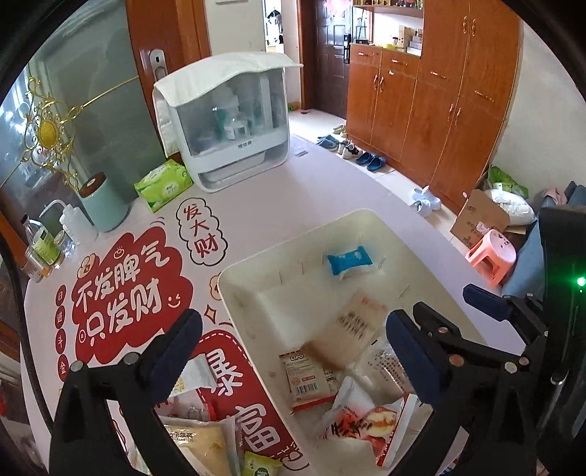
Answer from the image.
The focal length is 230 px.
**Question:** depth from camera for the brown packet seen at x=348, y=331
Roughly is fine. Use a full sentence.
**Answer:** The estimated depth of the brown packet seen at x=348, y=331 from the camera is 25 centimetres.

**Question:** What's the z-distance of the spot at pixel x=451, y=204 from the camera? Roughly is fine. Use a full sentence.
**Answer:** The spot at pixel x=451, y=204 sits 137 centimetres from the camera.

**Question:** How far is the blue packet seen at x=348, y=261 from me, looking through this camera? Roughly is fine. Use a full sentence.
**Answer:** The depth at the blue packet seen at x=348, y=261 is 33 centimetres.

**Question:** For this image, determine the depth of the spot at pixel x=277, y=334. Roughly is fine. Use a full sentence.
**Answer:** Along the camera's viewing axis, the spot at pixel x=277, y=334 is 29 centimetres out.

**Question:** Seen from the camera, which is farther off, the spot at pixel x=222, y=207 or the spot at pixel x=282, y=409? Use a full sentence.
**Answer:** From the camera's viewpoint, the farther of the spot at pixel x=222, y=207 and the spot at pixel x=282, y=409 is the spot at pixel x=222, y=207.

**Question:** How far apart, point to point, are the spot at pixel x=222, y=207 and the spot at pixel x=224, y=343? Roughly is fine. Use a full sentence.
**Answer:** The estimated distance from the spot at pixel x=224, y=343 to the spot at pixel x=222, y=207 is 28 centimetres.

**Question:** Work out how far the spot at pixel x=238, y=358 is from the camera's viewpoint. Roughly is fine. Use a full sentence.
**Answer:** The camera is separated from the spot at pixel x=238, y=358 by 27 centimetres.

